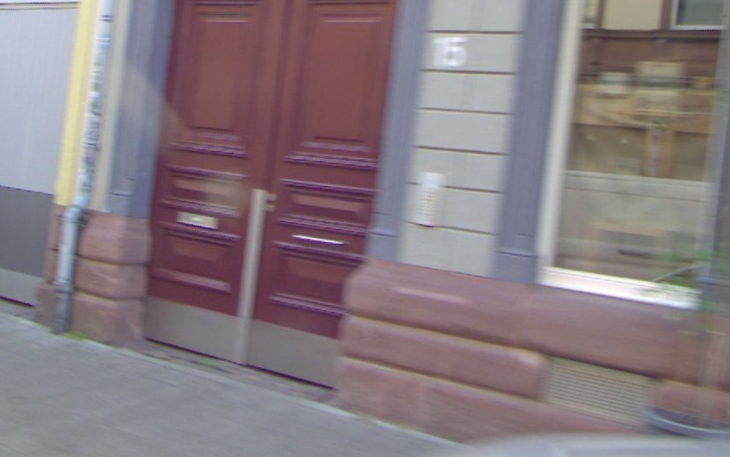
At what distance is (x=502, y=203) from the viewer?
534 cm

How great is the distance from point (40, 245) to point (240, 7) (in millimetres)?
2906

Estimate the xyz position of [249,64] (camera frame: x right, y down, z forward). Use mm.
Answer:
(-916, -1252, 6652)

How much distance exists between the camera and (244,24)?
6669 millimetres

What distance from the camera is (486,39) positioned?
5406mm

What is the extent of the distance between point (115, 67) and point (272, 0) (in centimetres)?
150

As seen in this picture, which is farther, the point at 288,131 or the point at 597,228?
the point at 288,131

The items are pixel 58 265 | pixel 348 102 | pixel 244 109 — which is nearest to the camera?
pixel 348 102

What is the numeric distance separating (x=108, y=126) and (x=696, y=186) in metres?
4.53

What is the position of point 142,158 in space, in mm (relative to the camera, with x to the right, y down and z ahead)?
(-1823, -553, 6878)

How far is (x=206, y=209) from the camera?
6767 mm

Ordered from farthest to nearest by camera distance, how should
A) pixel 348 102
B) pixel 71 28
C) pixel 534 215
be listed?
1. pixel 71 28
2. pixel 348 102
3. pixel 534 215

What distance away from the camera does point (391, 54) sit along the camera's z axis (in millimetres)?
6051

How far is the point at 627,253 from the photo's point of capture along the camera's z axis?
5.77 meters

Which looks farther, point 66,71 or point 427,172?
point 66,71

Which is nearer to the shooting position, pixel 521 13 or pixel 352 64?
pixel 521 13

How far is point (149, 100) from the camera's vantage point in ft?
22.5

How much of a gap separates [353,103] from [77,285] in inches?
108

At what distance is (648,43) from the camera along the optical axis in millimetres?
9729

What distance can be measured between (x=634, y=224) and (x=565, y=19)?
131 centimetres

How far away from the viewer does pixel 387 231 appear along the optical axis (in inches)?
225

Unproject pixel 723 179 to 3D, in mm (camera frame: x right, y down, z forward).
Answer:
(1959, -261, 4752)

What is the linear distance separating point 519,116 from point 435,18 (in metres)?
0.89
